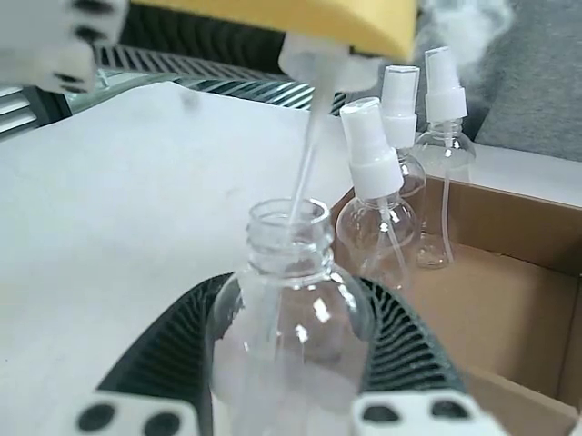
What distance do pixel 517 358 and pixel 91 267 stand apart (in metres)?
0.310

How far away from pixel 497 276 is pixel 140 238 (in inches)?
11.33

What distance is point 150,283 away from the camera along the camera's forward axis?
1.022 feet

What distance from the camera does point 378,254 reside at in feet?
0.663

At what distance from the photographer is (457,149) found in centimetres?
24.7

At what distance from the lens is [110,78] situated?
0.735m

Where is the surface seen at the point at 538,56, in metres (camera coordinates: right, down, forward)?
(0.213, -0.145, 0.368)

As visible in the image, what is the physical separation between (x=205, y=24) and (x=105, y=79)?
0.735m

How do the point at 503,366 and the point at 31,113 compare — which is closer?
the point at 503,366

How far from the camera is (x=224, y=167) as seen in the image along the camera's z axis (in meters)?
0.461

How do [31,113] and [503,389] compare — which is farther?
[31,113]

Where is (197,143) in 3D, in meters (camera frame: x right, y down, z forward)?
(-0.131, -0.096, 0.521)

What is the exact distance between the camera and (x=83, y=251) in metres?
0.350

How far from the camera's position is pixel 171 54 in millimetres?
104

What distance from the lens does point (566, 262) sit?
0.274m

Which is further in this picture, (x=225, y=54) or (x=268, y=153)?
(x=268, y=153)

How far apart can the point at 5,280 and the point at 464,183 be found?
353 mm

